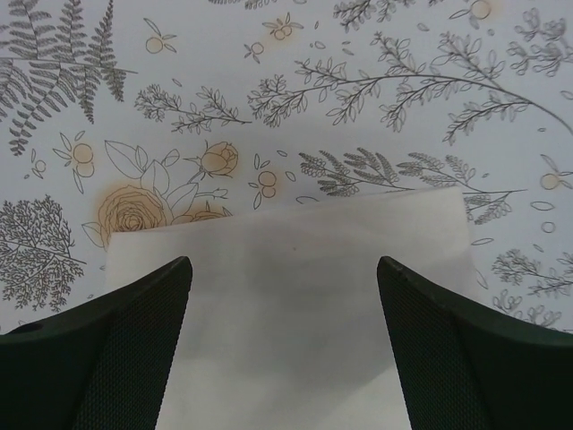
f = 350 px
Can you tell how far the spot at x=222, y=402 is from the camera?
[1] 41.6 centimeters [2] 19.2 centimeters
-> 2
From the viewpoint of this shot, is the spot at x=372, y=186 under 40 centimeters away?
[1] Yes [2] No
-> 1
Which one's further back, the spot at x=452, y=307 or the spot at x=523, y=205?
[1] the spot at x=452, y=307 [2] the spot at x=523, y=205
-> 2
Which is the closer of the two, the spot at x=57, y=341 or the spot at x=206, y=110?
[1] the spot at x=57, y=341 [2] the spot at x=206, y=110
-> 1
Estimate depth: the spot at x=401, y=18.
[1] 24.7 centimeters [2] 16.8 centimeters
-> 2
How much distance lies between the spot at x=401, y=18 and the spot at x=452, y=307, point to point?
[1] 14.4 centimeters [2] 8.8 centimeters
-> 1
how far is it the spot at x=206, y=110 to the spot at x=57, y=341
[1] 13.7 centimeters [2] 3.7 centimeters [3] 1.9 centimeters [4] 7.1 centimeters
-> 1
